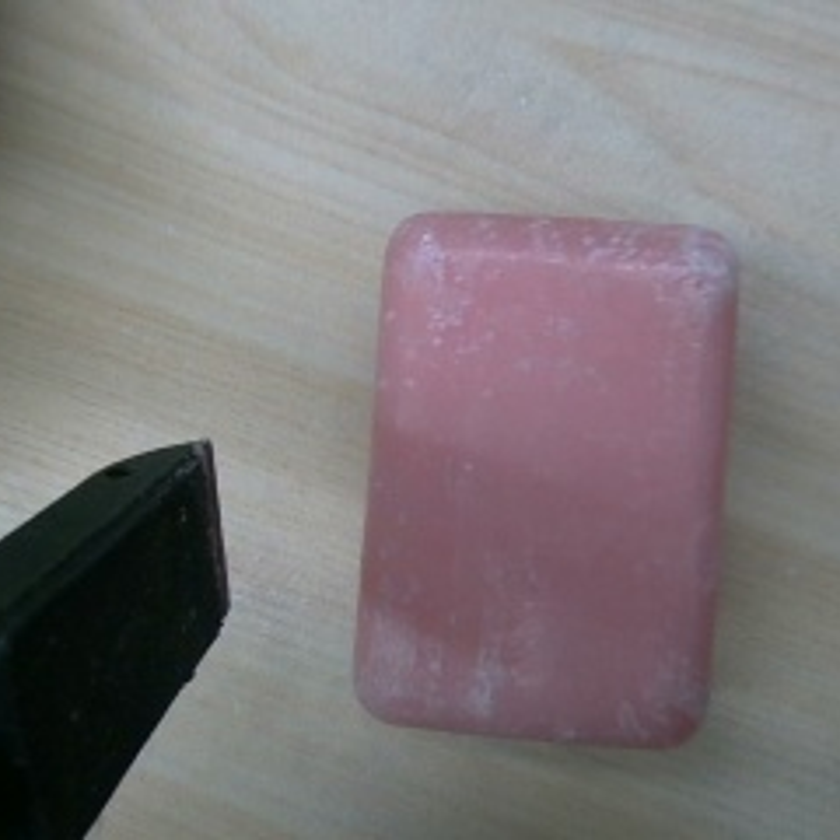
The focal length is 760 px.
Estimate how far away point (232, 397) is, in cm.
14.1
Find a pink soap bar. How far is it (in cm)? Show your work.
Position in the image: (544, 516)
Opposite edges: (527, 738), (566, 221)
Apparent size = √((566 − 527)² + (738 − 221)²) = 518 px
Actual size ≈ 7.4 cm
Depth = focal length × actual size ÷ apparent size = 760 × 7.4 ÷ 518 = 10.9 cm
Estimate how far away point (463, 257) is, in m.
0.108
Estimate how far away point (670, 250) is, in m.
0.107
